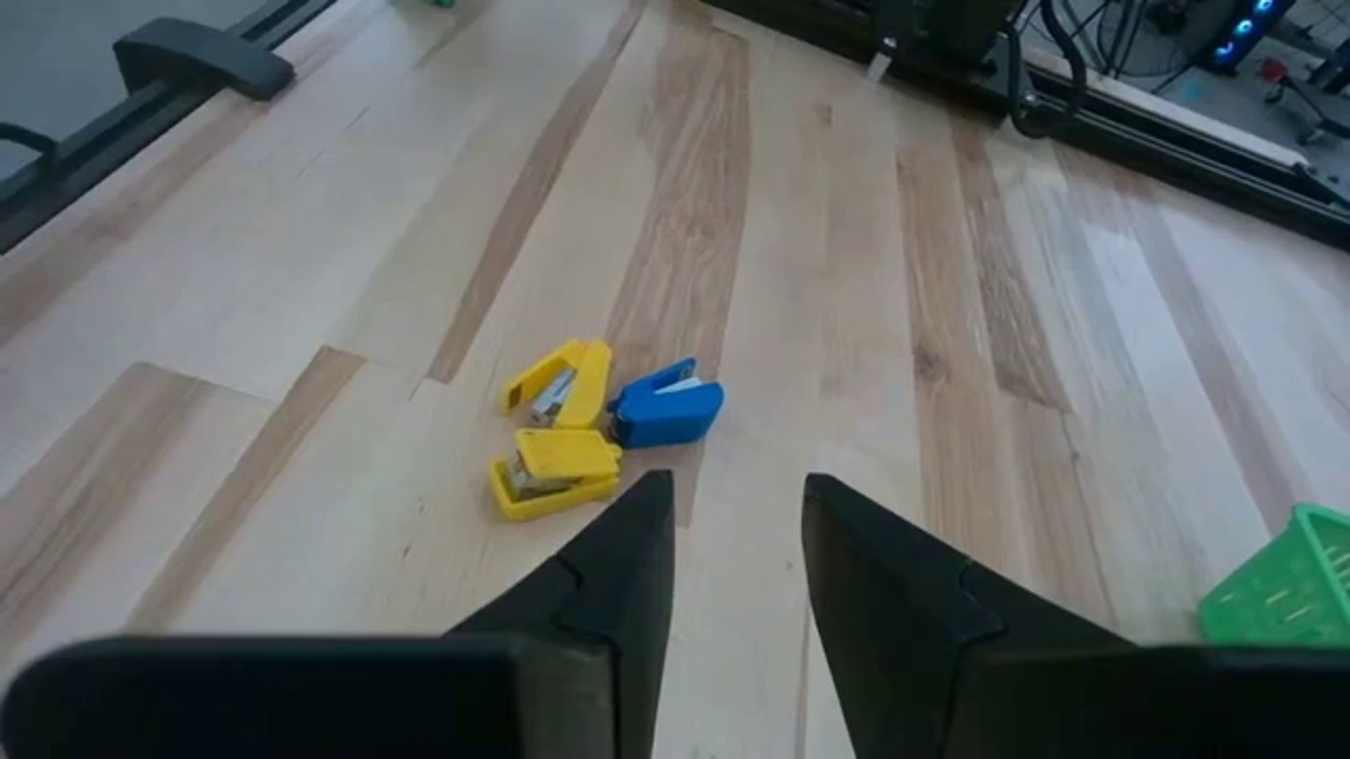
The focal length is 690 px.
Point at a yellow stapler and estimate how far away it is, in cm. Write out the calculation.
Location: (560, 473)
Edge pixels: (491, 484), (619, 448)
Size in pixels = sqrt((619 - 491)**2 + (484 - 448)**2) = 133 px
True size ~ 4.1 cm
Depth = focal length * true size / size in pixels = 690 * 4.1 / 133 = 21.3 cm
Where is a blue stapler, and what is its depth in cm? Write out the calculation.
Location: (667, 403)
Edge pixels: (651, 375), (680, 441)
Size in pixels = sqrt((680 - 651)**2 + (441 - 375)**2) = 72 px
True size ~ 2.5 cm
Depth = focal length * true size / size in pixels = 690 * 2.5 / 72 = 24.0 cm
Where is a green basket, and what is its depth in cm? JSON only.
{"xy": [1277, 604], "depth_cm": 22.9}
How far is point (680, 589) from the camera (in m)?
0.211
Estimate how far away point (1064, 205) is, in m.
0.450
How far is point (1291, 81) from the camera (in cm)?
361.7
